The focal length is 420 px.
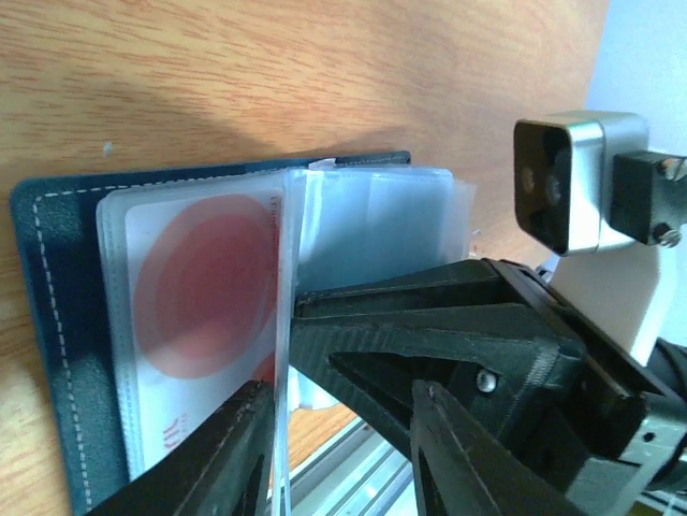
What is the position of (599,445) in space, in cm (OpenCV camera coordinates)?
(7.1, 5.2, 11.4)

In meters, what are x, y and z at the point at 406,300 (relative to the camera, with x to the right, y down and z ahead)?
(0.024, 0.017, 0.154)

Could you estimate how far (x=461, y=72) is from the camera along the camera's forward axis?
0.233 meters

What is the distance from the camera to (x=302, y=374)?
0.156m

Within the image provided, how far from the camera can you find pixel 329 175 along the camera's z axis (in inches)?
5.95

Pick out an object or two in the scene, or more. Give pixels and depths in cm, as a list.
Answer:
- red card (204, 312): 12.3 cm
- card holder (54, 323): 9.3 cm

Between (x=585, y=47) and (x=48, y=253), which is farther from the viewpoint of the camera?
(x=585, y=47)

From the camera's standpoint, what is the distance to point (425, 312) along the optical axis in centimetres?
13.6

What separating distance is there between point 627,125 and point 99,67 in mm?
135

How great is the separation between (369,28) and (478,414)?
14.3 centimetres

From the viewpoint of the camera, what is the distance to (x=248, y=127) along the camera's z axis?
12.6 cm

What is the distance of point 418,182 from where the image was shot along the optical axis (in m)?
0.166

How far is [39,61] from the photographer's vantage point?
82mm

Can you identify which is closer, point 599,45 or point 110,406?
point 110,406

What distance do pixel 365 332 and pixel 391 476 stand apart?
210 millimetres

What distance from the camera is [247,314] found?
0.450ft

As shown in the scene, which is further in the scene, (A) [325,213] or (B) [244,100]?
(A) [325,213]

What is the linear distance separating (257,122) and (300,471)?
0.173 meters
